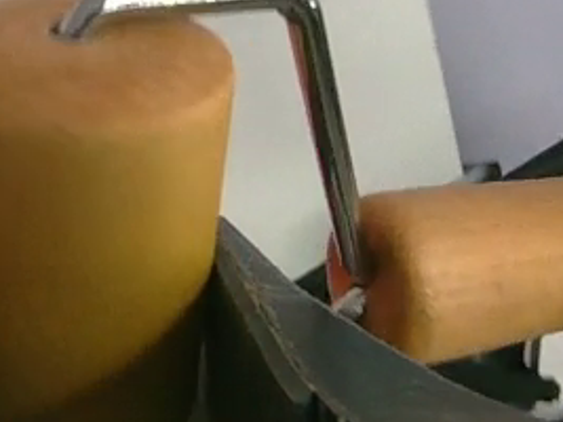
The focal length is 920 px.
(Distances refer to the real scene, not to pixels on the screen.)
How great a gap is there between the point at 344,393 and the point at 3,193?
43 millimetres

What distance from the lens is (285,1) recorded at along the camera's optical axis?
124mm

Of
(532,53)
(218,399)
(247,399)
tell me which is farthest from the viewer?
(532,53)

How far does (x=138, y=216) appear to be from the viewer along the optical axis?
103 mm

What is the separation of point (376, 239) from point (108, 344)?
58 millimetres

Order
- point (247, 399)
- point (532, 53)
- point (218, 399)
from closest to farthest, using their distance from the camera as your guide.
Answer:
point (247, 399) < point (218, 399) < point (532, 53)

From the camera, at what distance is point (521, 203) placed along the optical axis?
164mm

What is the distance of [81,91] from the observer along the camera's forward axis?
9.8cm

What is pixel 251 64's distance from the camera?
596mm

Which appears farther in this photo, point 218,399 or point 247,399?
point 218,399

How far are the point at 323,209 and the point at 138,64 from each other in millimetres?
550

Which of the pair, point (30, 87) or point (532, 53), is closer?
point (30, 87)

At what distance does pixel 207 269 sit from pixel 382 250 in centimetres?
4.4

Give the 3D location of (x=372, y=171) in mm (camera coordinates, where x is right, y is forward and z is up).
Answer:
(64, 708, 30)

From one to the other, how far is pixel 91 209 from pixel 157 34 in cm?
2.5

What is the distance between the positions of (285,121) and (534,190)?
18.11 inches

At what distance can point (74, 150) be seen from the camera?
9.5 cm

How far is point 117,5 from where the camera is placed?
110 millimetres

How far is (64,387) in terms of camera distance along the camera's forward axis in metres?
0.11

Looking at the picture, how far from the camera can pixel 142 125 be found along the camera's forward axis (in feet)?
0.32

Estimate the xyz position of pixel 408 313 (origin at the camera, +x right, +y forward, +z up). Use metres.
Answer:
(0.019, 0.152, -0.016)

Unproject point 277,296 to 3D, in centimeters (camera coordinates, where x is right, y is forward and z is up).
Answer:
(-0.1, 10.7, -1.0)
